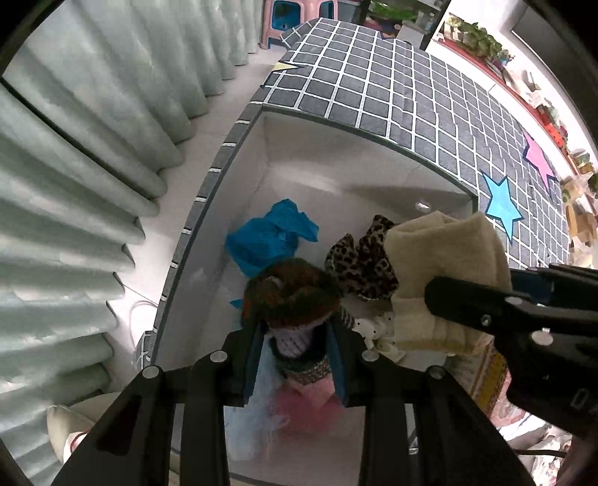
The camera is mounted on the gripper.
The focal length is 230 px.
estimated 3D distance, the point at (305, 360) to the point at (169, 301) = 90 mm
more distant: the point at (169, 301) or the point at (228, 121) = the point at (228, 121)
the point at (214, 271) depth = 194 mm
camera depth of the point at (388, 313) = 208 mm
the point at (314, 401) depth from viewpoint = 165 mm
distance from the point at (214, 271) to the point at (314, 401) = 143 mm
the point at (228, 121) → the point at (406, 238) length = 1013 mm
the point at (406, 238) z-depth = 98 mm
